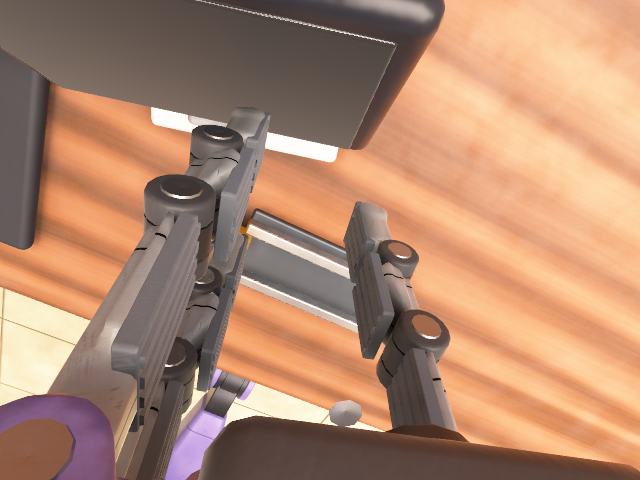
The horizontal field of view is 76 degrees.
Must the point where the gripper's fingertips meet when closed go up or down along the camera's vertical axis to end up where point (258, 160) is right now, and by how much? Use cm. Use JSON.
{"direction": "up", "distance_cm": 2.5}

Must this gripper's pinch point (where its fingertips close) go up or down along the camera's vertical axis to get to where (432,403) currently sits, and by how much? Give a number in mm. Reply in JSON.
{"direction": "down", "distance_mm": 38}

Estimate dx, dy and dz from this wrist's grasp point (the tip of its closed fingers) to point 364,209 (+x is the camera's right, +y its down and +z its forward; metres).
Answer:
(0.024, -0.011, 0.008)

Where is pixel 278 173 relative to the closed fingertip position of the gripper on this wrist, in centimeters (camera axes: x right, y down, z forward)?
(-2.1, -4.4, 12.4)

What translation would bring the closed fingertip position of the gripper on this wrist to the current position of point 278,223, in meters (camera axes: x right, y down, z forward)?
(-0.023, -0.011, 0.140)

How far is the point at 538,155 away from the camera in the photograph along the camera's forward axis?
0.257 meters

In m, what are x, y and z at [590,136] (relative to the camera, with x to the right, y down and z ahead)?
(0.164, -0.063, 0.248)

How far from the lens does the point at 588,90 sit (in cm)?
23.5

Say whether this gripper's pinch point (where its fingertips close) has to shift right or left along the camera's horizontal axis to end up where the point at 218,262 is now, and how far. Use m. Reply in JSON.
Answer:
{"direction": "left", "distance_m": 0.032}

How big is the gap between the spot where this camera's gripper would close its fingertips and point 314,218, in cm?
14.2

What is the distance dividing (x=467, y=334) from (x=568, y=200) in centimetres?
13.5

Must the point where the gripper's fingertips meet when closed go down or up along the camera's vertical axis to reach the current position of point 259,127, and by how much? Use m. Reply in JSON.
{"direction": "up", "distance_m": 0.036}

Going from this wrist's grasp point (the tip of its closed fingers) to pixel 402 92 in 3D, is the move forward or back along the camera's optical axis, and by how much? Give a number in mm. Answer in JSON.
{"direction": "forward", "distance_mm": 89}

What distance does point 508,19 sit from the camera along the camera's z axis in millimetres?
219

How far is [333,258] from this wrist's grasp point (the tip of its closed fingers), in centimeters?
14.8

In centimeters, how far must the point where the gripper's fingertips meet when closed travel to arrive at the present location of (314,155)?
11.9

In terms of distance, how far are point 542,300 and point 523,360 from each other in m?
0.068

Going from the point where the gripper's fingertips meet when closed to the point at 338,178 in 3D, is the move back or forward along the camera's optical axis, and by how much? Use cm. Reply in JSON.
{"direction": "forward", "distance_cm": 12.3}

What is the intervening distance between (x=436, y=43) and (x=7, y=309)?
174.1 cm

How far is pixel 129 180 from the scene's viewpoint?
291 mm
